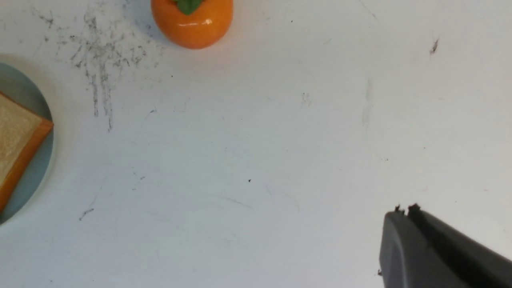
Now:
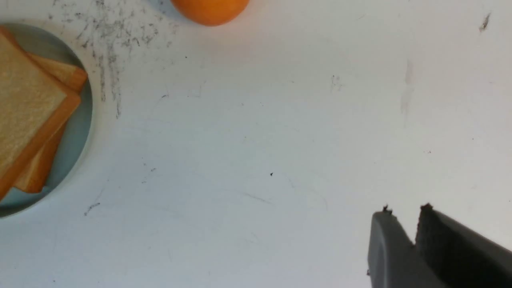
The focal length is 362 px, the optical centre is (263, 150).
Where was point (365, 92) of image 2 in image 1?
[331, 107]
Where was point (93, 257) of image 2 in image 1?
[87, 258]
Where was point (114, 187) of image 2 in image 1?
[106, 194]
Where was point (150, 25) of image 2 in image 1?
[139, 47]
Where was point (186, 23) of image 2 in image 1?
[172, 46]
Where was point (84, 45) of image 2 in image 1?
[78, 65]
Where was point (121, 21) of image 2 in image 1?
[112, 43]
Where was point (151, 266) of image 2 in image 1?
[141, 265]
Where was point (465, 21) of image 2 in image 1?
[417, 45]
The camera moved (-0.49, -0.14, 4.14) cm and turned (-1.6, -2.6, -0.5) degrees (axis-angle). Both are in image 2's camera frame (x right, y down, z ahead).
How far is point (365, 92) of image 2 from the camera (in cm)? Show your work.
Match in image 1: (331, 107)
Lens distortion: small
Corrected for the turn = (331, 107) rotated by (1.6, 2.6, 0.5) degrees = (349, 97)
Disparity in x = 349 − 365 = -16 px
Pixels from centre = 349 − 263 = 86 px
Depth = (focal length × move right − pixels from centre × move ahead) / disparity = (362 × (-0.49) − 86 × 4.14) / (-16) = (-177.38 − 356.04) / (-16) = -533.42 / (-16) = 33.3 cm
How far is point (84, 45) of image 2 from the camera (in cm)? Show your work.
Match in image 1: (78, 65)
Lens distortion: small
Corrected for the turn = (78, 65) rotated by (1.6, 2.6, 0.5) degrees = (98, 55)
Disparity in x = 98 − 84 = 14 px
Pixels from centre = 98 − 263 = -165 px
Depth = (focal length × move right − pixels from centre × move ahead) / disparity = (362 × (-0.49) − (-165) × 4.14) / 14 = (-177.38 − (-683.1)) / 14 = 505.72 / 14 = 36.1 cm
